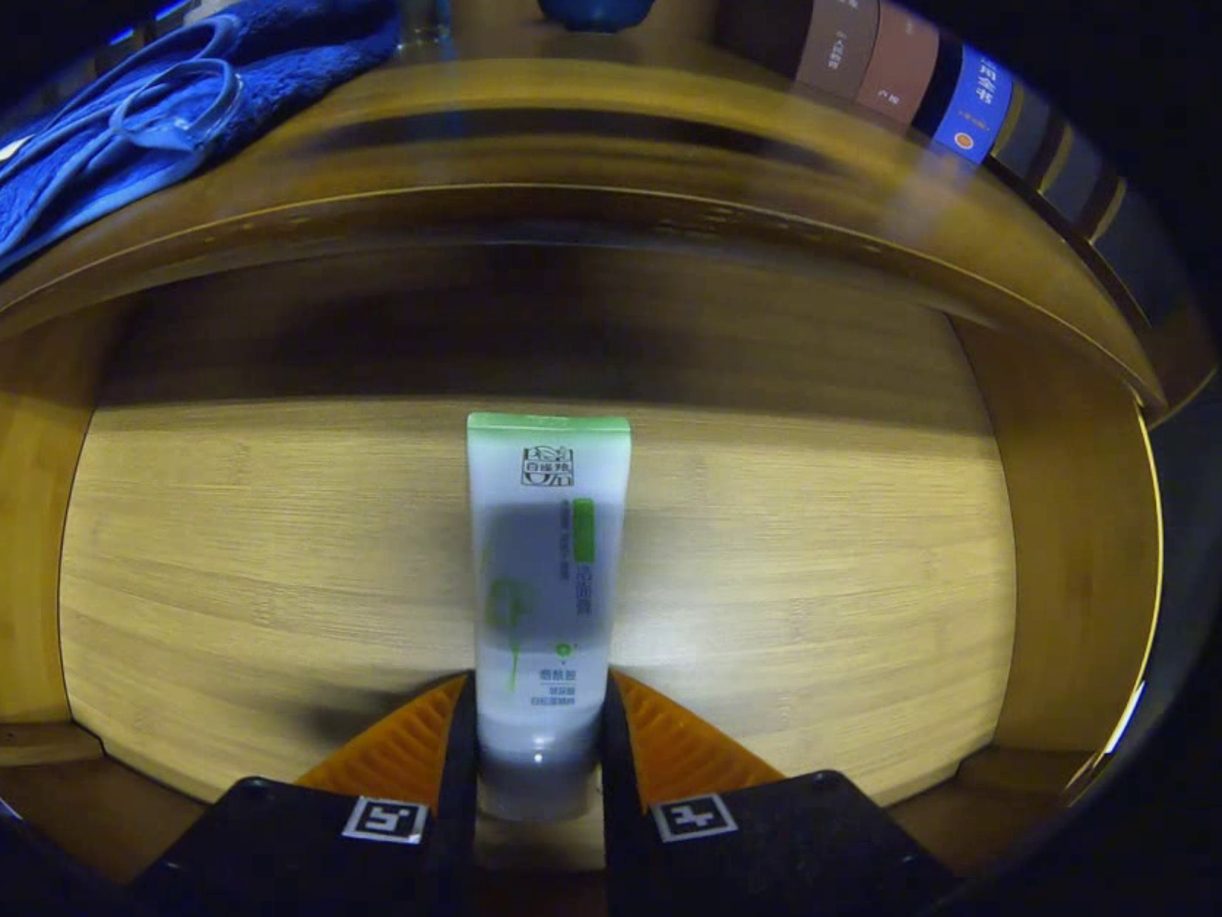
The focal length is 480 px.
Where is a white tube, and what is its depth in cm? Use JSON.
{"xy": [548, 572], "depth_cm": 11.1}
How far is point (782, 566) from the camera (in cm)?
15.1
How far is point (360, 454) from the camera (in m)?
0.158
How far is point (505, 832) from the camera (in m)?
0.129
